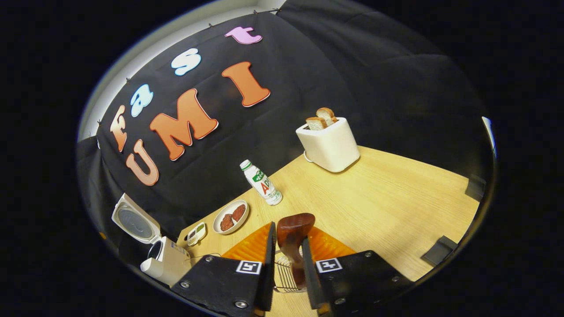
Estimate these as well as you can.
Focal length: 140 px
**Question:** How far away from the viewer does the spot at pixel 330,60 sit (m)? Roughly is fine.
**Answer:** About 0.64 m.

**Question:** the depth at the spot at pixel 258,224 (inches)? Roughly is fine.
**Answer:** Estimated at 16 in.

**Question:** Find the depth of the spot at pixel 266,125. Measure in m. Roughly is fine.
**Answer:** 0.71 m or so.

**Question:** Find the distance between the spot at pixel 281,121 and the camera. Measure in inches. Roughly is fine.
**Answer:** Estimated at 29 in.

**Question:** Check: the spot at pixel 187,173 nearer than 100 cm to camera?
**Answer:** yes

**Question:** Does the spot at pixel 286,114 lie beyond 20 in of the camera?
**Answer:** yes

